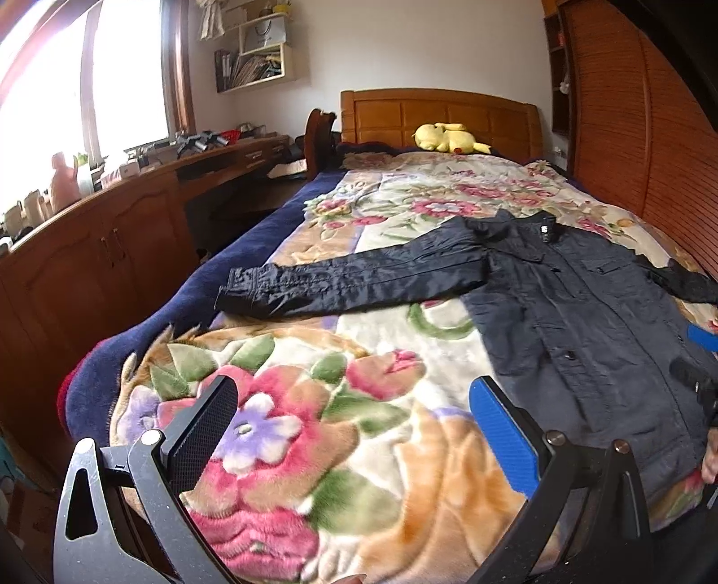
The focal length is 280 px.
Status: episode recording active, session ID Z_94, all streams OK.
**Question:** Camera distance of the black jacket seen at (583, 314)? Measure in m. Round it. Number only.
**Answer:** 0.28

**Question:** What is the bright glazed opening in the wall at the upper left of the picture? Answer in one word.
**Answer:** Window

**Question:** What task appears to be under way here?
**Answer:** Folding or laying out clothing

**Question:** Depth to the spot seen at (545, 231), please. Measure in m. Round it. Number only.
**Answer:** 0.52

**Question:** need distance the black jacket seen at (583, 314) to the spot seen at (545, 231)
Measure in m. Round it. Number only.
**Answer:** 0.33

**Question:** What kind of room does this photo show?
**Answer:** It is a bedroom with wooden furniture.

**Question:** Estimate the true distance between pixel (218, 334) and pixel (433, 463). Measure in m. Round it. Number only.
**Answer:** 0.29

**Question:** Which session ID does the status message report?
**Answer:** Z_94

